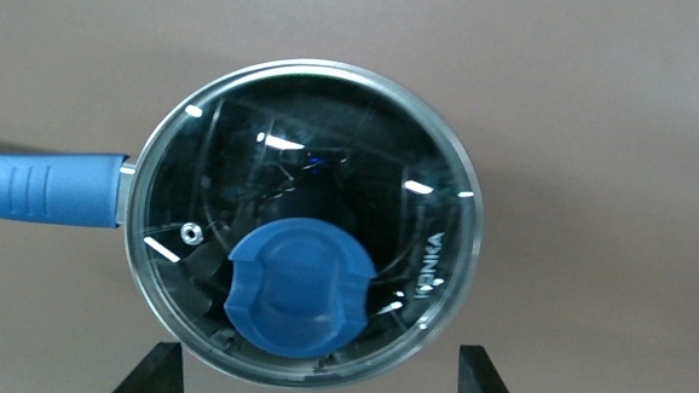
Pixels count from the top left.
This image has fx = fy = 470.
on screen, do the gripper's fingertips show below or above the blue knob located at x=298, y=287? below
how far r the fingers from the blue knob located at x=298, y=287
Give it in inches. 1.4
